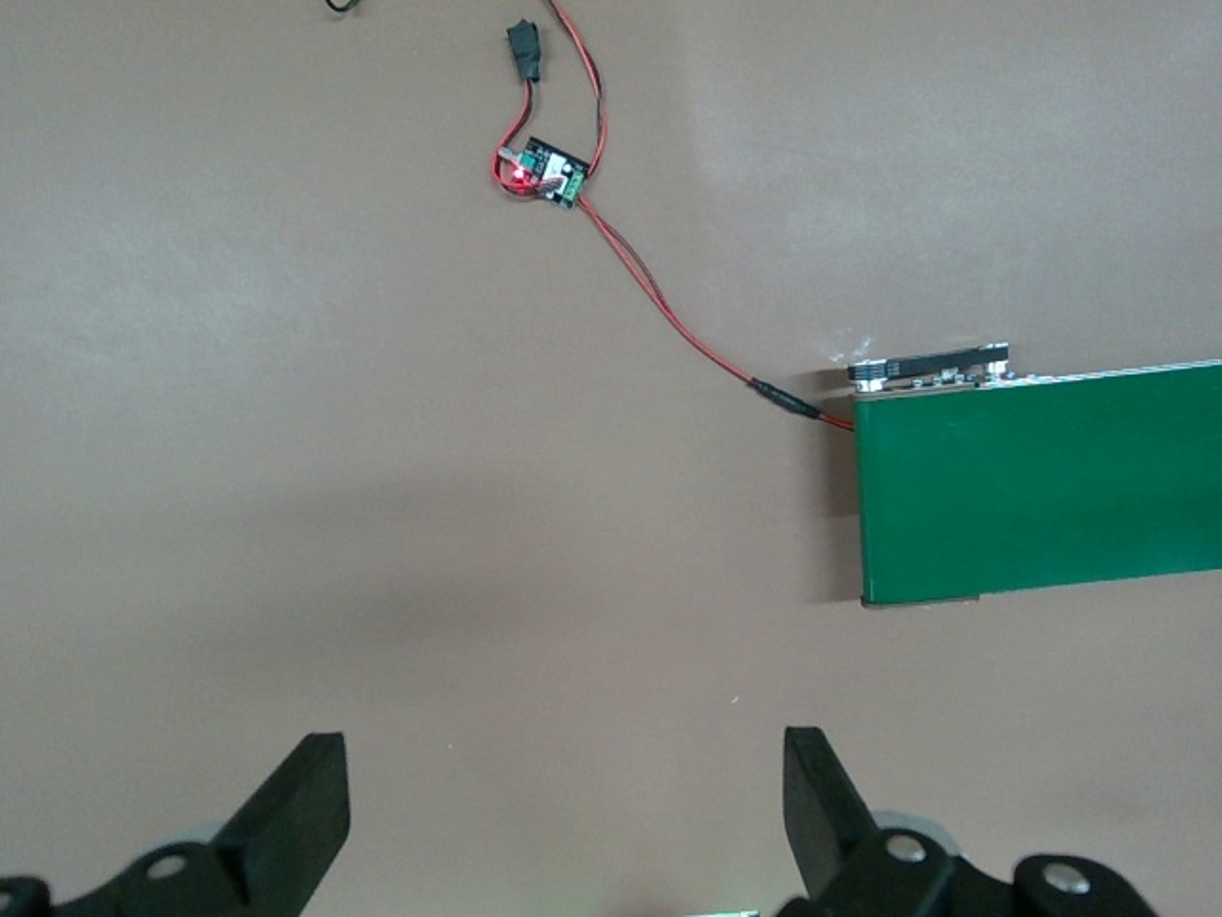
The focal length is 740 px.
The small circuit board located at (541, 161) measures 3cm across.
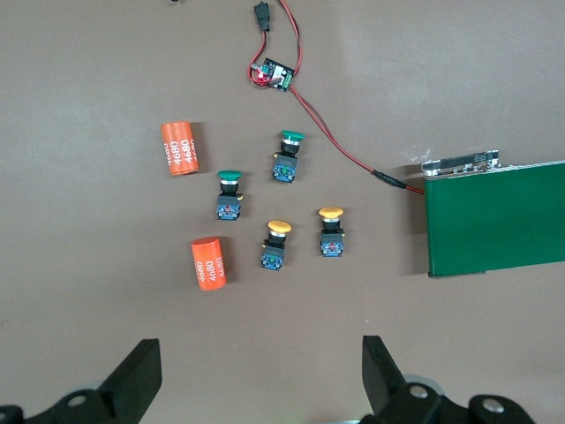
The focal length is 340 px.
The orange cylinder located at (177, 132) measures 4cm across.
